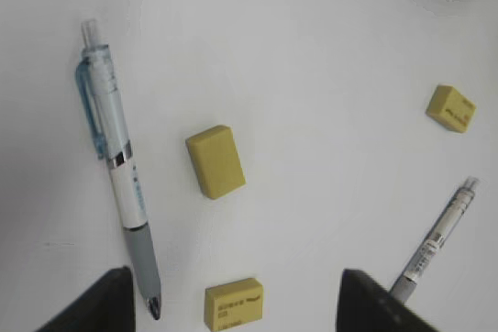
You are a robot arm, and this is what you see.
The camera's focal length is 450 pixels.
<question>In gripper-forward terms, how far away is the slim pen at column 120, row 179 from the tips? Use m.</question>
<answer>In the pointing direction, the distance still to close between the jaws and the slim pen at column 120, row 179 is 0.090 metres.</answer>
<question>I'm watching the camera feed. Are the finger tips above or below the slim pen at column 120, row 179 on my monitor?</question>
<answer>In the frame, the finger tips are below the slim pen at column 120, row 179.</answer>
